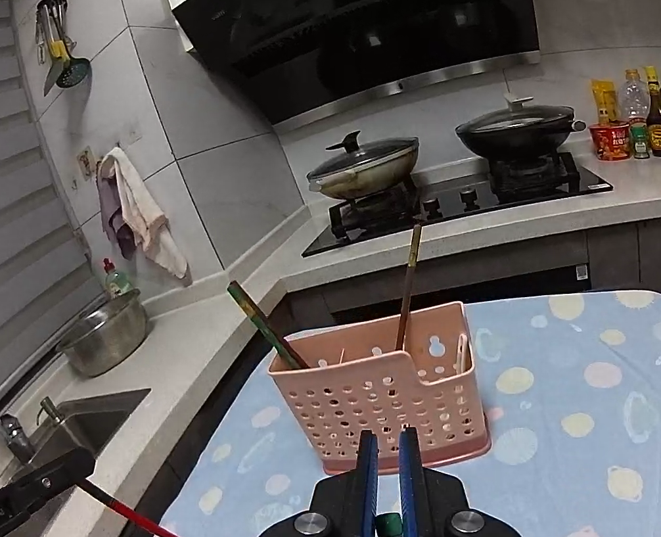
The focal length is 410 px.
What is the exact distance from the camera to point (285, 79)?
1171 mm

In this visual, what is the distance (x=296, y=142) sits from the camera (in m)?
1.403

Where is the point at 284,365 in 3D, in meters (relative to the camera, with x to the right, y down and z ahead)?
(-0.047, 0.094, 0.394)

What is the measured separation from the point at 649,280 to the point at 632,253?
83 millimetres

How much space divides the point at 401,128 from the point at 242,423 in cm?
106.3

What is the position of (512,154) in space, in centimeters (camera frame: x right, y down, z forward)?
(43.2, -29.7, 91.1)

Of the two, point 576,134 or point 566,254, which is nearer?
point 566,254

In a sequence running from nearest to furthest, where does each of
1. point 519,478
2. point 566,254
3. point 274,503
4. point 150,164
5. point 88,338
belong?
point 519,478
point 274,503
point 566,254
point 88,338
point 150,164

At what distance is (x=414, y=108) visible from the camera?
1.242 metres

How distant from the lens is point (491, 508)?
0.940 ft

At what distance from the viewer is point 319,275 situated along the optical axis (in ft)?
2.960

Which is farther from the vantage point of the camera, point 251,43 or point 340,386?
point 251,43

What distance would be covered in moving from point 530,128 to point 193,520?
963 mm

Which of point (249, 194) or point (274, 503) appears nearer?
point (274, 503)

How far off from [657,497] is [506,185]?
33.44 inches

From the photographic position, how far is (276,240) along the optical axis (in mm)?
1218

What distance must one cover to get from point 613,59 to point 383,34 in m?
0.732

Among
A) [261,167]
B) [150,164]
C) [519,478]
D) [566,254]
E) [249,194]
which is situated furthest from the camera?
[261,167]

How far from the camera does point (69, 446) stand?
0.727 meters

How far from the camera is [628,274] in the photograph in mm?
694

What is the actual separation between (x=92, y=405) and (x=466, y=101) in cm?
131.1

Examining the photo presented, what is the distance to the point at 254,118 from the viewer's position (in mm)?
1278

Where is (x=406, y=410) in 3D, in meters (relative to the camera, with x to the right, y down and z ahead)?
(0.066, 0.126, 0.342)
